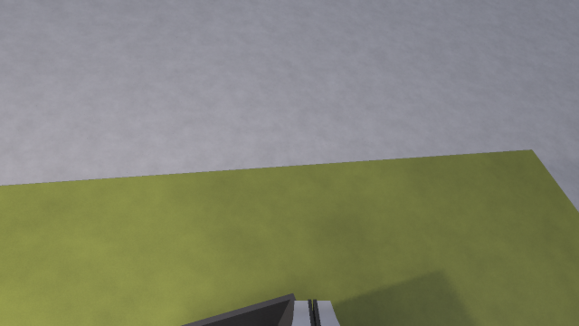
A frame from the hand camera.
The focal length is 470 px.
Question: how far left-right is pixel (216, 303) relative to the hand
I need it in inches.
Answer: Just about 2.5 in to the left.

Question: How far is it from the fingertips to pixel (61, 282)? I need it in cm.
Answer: About 26.3 cm from pixel (61, 282).

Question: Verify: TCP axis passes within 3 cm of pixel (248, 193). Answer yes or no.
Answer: No

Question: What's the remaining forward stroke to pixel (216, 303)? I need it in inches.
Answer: Estimated 7.6 in.

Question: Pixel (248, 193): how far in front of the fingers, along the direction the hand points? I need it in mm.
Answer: It's 280 mm.

